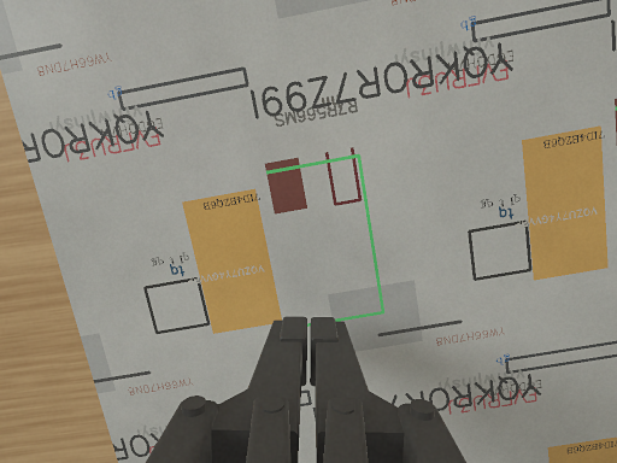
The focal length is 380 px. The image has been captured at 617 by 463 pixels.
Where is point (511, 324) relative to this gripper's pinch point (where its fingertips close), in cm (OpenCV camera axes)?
(7.6, 0.0, 1.9)

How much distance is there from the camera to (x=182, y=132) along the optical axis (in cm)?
13.3

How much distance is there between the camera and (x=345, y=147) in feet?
0.436

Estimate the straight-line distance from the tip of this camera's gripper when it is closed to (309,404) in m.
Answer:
0.042

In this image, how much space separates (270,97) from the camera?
0.427ft

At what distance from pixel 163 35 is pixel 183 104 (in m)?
0.023

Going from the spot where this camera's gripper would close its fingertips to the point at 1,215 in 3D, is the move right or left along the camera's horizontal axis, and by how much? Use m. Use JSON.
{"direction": "left", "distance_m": 0.111}

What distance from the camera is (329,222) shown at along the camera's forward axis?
13.7 cm

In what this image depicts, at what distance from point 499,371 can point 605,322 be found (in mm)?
43

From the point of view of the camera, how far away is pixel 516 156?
0.435 feet

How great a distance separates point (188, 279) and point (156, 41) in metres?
0.082

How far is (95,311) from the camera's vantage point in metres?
0.144

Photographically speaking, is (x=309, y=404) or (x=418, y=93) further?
(x=309, y=404)

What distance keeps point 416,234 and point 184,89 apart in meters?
0.095

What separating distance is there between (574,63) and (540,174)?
37mm

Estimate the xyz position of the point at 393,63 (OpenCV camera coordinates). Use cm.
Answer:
(2.8, -5.6, 12.8)

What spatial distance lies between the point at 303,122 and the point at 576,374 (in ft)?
0.459

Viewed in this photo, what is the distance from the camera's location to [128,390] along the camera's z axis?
0.150 metres

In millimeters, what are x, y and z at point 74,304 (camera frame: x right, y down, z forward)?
(-88, 27, 144)

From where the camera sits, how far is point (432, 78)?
12.9 cm

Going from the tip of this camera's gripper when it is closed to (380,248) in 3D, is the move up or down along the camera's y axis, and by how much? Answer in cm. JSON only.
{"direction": "up", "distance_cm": 2.8}

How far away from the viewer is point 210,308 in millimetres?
143

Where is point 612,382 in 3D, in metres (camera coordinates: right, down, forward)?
(0.117, 0.058, 0.147)
